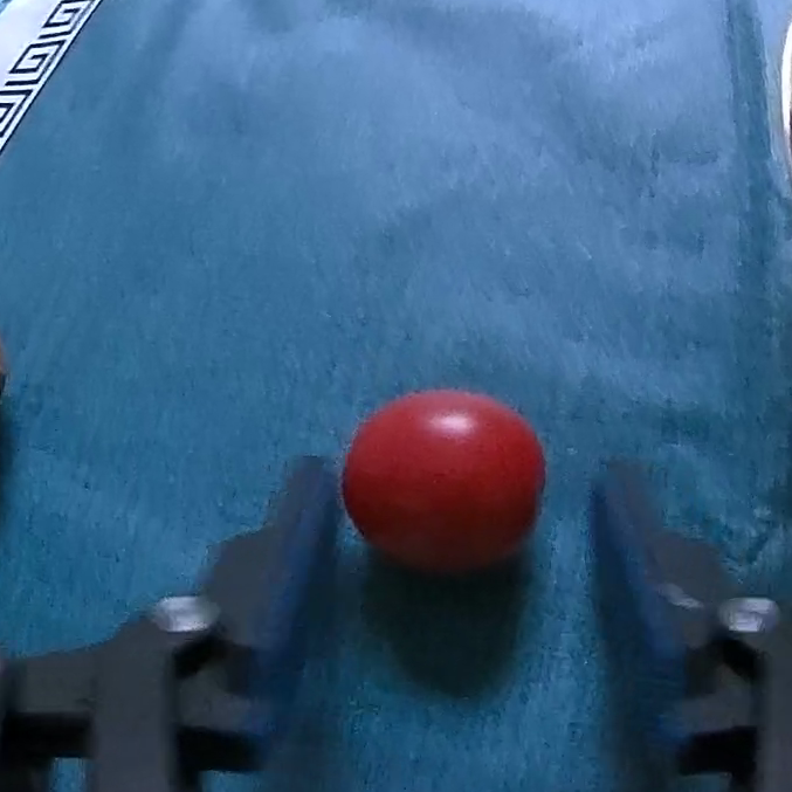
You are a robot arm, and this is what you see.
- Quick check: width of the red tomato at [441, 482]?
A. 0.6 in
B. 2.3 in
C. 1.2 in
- C. 1.2 in
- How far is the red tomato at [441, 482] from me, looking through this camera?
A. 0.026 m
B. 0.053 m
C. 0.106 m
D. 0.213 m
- C. 0.106 m
